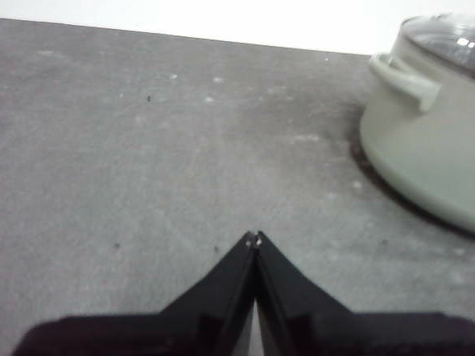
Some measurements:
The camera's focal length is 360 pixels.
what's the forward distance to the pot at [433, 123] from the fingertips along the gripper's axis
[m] About 0.182 m.
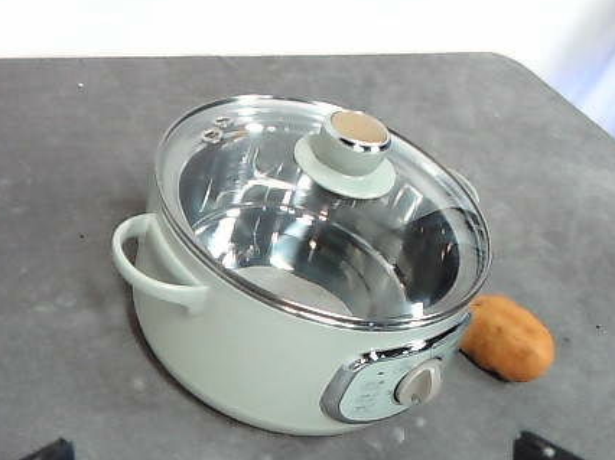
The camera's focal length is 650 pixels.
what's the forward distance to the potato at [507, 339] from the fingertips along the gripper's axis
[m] About 0.391 m.
